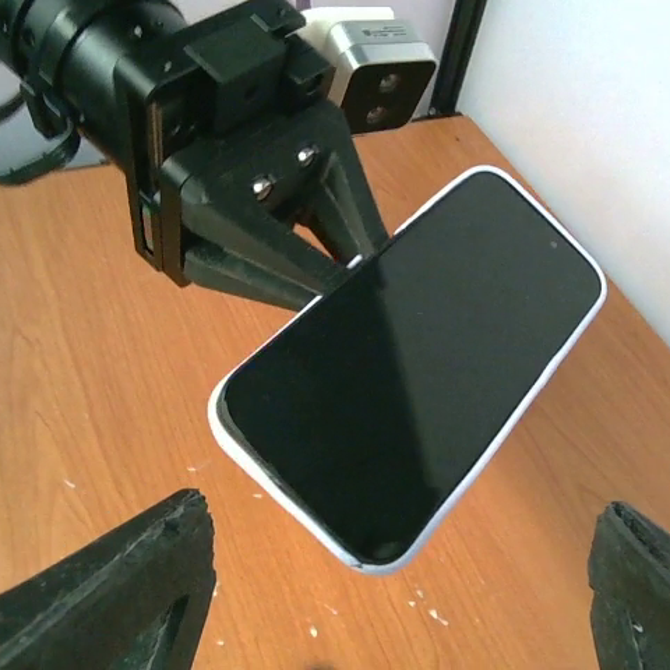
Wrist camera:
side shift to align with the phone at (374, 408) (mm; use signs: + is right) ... -10
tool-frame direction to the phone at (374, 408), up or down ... down
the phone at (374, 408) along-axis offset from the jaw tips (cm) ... 6.8
